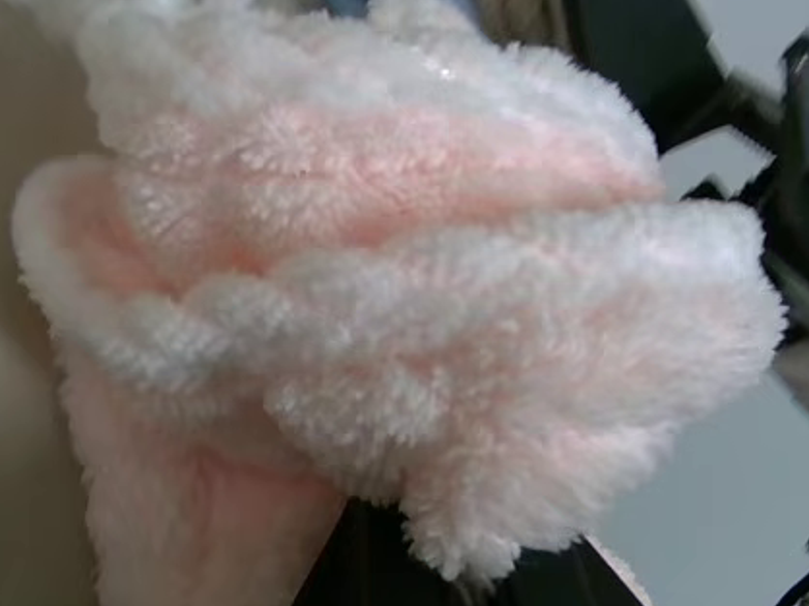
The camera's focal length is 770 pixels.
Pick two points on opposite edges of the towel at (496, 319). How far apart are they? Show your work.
True size ≈ 7.4 cm
Edges: (67, 410), (759, 265)
Size in the image = √((759 − 67)² + (410 − 265)²) = 707 px
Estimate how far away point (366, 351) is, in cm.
6.4
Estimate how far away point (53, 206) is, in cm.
8.5
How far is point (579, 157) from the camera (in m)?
0.074
